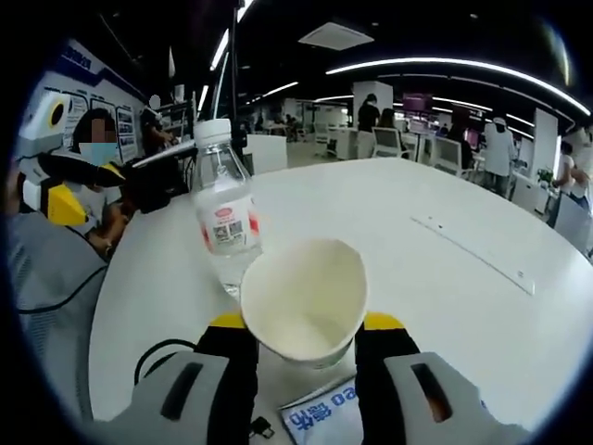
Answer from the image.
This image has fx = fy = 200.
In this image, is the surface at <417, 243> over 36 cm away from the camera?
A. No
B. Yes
A
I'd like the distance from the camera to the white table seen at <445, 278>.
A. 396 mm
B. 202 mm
B
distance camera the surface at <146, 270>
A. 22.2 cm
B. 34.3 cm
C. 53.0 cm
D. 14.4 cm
A
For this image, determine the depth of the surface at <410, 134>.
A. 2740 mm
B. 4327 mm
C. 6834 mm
A
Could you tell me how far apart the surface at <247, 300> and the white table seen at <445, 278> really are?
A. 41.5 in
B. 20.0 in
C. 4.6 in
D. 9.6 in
D
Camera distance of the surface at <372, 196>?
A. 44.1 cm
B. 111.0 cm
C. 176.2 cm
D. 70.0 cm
A
